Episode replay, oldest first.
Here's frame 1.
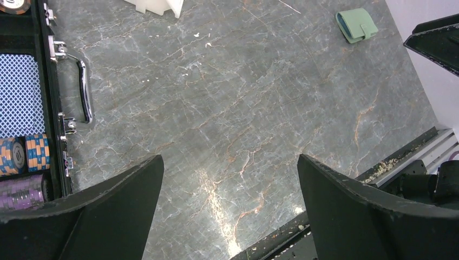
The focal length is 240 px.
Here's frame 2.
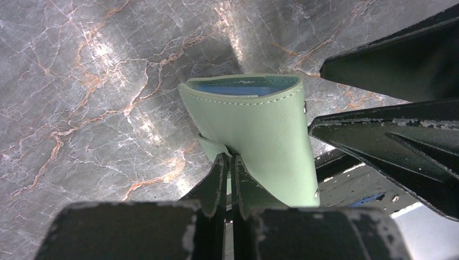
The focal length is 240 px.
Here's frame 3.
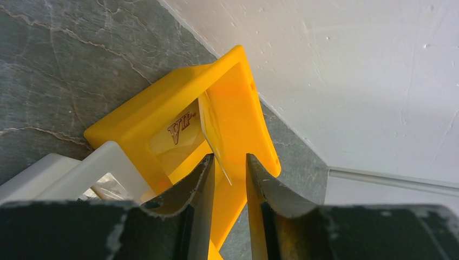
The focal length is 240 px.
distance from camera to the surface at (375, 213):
3 cm.
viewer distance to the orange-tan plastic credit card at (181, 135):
21 cm.
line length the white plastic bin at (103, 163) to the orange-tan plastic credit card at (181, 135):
10 cm.
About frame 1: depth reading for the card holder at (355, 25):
55 cm.
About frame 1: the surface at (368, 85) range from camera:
55 cm.
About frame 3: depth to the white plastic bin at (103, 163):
10 cm.
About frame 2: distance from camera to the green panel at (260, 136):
14 cm.
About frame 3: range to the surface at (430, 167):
49 cm.
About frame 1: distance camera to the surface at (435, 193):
43 cm.
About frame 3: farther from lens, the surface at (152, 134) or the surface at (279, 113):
The surface at (279, 113).
